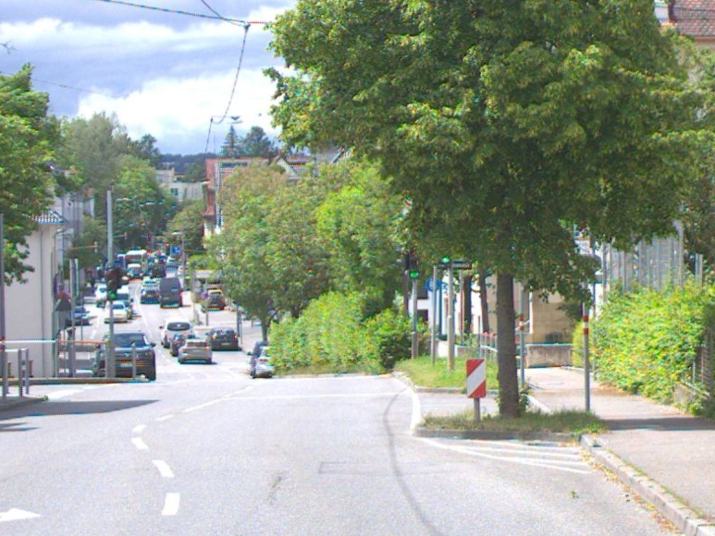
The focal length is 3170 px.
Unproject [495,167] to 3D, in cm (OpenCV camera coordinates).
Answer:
(175, -127, 4045)

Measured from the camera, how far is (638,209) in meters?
42.5

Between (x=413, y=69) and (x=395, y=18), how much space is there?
69cm

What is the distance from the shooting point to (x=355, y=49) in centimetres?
4082

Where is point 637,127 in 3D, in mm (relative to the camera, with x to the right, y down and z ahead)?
(3590, -1786, 40686)

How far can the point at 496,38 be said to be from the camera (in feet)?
133

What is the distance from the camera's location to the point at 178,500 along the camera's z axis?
27.2 m

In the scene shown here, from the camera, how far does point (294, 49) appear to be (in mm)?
40916

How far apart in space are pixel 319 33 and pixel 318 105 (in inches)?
63.2

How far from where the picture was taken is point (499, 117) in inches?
1582

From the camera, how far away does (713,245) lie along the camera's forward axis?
48.9 meters

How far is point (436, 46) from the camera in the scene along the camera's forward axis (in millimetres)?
40664

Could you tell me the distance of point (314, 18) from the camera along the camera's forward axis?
134ft

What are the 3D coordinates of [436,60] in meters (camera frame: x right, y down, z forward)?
(1.02, -2.68, 41.19)
